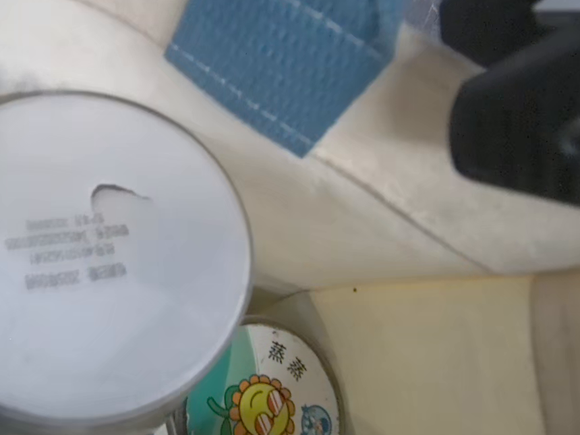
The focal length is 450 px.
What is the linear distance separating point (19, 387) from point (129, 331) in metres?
0.024

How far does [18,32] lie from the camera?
86mm

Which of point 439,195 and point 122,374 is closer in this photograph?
point 122,374

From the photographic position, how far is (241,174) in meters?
0.130

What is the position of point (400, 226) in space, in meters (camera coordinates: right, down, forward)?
(0.026, 0.002, 0.130)

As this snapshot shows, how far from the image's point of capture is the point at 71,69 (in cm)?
9.8

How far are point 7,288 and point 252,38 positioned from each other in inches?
2.79

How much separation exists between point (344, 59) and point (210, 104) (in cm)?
3.3

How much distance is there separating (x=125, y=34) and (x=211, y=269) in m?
0.054

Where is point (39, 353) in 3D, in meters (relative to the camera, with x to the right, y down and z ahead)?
(-0.050, 0.026, 0.081)

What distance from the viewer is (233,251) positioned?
0.109 meters

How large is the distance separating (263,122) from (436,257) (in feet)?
0.202

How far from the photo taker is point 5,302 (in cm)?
8.1

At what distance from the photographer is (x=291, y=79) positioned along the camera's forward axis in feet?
0.329

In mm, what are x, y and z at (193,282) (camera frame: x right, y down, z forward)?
(-23, 14, 103)

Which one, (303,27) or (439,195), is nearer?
(303,27)

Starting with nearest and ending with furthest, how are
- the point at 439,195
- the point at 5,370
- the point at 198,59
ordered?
the point at 5,370 < the point at 198,59 < the point at 439,195

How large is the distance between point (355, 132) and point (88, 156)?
2.46 inches

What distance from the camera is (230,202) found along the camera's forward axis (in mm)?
113

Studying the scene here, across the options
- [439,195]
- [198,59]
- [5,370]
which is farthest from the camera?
[439,195]

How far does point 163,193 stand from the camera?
0.106 meters

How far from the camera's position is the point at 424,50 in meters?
0.100
